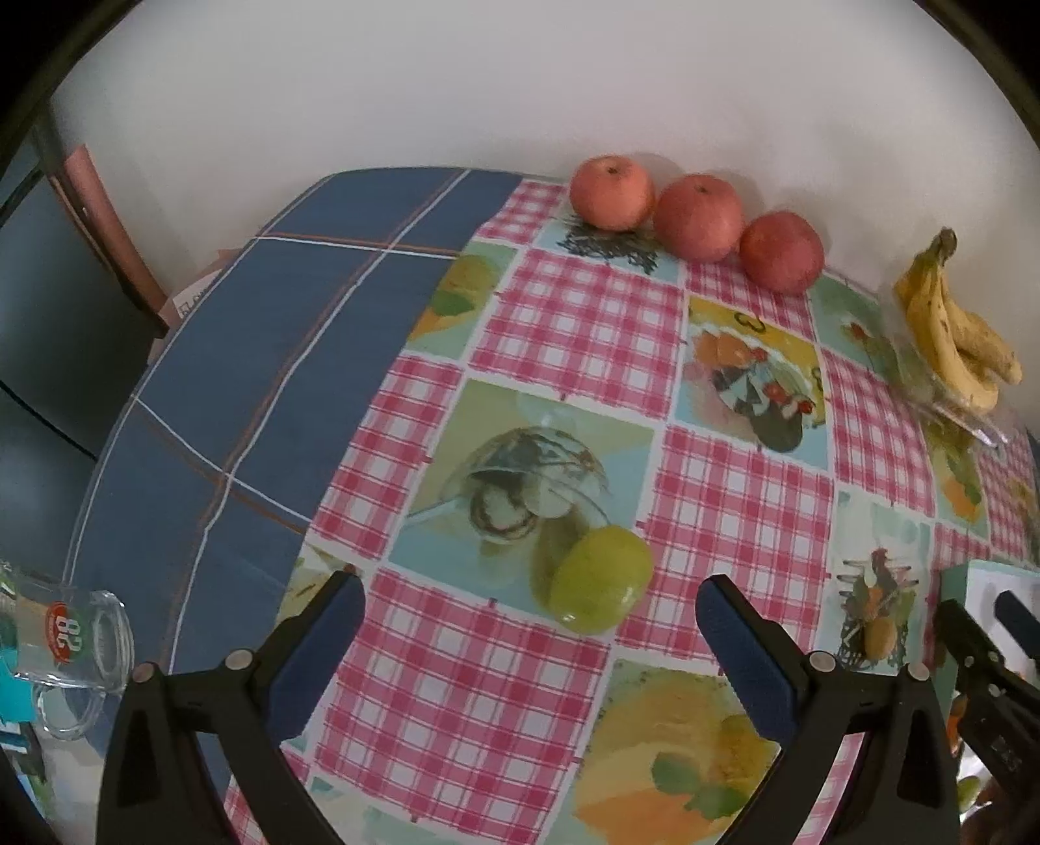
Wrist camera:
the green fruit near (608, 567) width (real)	5 centimetres.
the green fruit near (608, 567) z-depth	15 centimetres.
